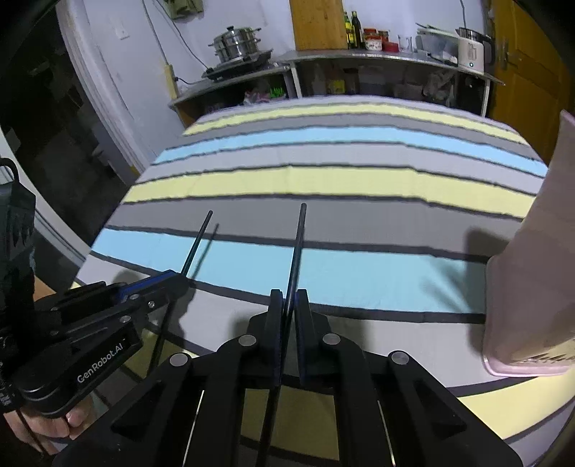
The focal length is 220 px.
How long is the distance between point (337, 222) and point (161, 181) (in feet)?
0.936

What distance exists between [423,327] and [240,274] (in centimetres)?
14.2

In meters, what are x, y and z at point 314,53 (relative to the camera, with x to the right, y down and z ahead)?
(0.146, -0.936, 0.800)

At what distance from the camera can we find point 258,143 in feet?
0.972

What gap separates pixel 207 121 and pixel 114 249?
34.6 cm

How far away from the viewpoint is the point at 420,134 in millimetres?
239

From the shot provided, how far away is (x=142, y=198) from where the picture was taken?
0.963 feet

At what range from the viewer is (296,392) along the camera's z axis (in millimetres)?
113

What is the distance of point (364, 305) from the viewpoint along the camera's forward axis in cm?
13.7

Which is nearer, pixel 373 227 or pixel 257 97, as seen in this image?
pixel 373 227

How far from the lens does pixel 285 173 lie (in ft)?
0.778

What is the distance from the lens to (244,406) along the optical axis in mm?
112

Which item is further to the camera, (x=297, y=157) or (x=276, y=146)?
(x=276, y=146)

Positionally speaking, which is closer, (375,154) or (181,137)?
(375,154)

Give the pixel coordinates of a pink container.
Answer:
[528,259]

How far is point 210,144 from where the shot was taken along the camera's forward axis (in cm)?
33.9

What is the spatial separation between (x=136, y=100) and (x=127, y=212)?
1007mm

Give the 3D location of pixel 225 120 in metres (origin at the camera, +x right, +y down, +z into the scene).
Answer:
(-0.125, -0.249, 0.399)
